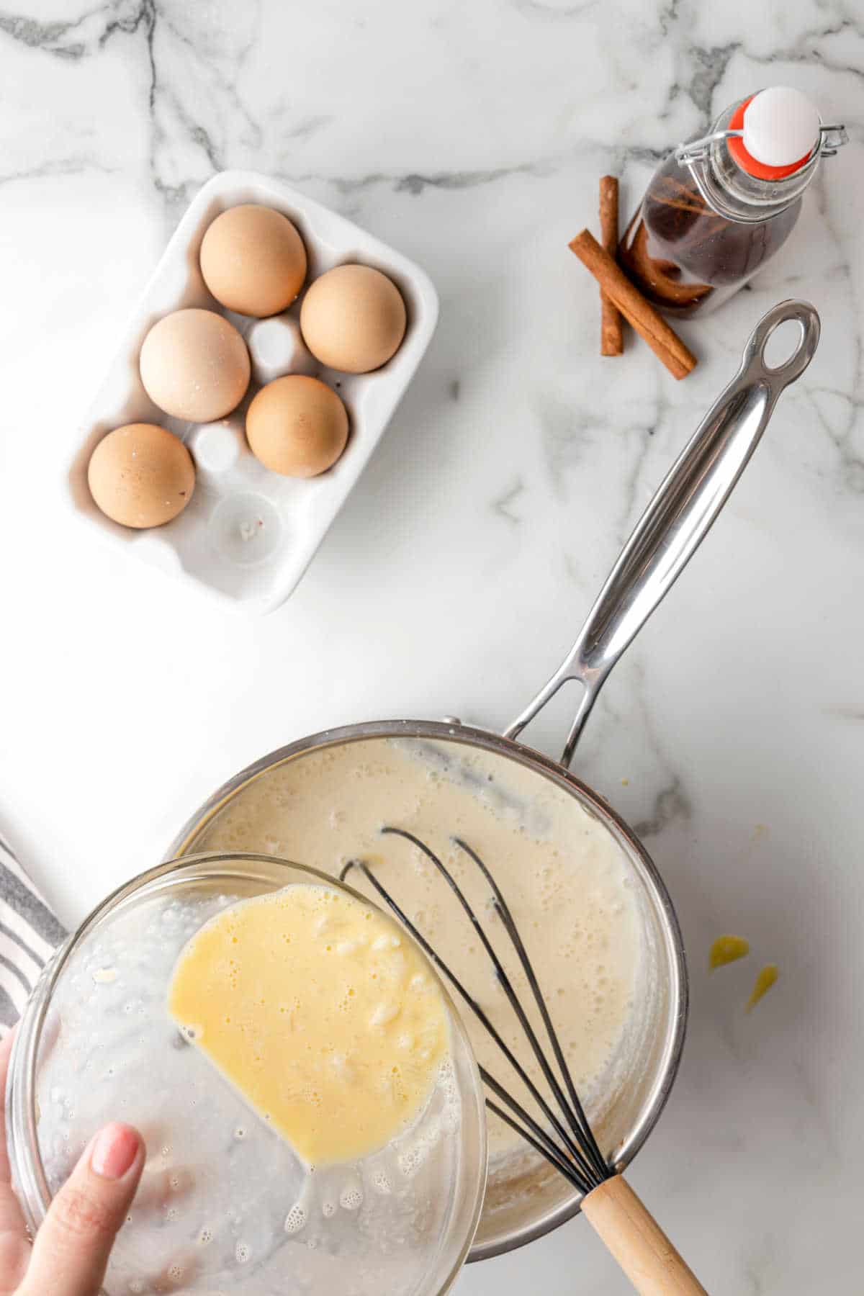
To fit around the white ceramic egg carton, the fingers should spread 108 mm.
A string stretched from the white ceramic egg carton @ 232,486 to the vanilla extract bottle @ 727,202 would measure 221 mm.
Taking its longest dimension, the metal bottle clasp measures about 64 mm.
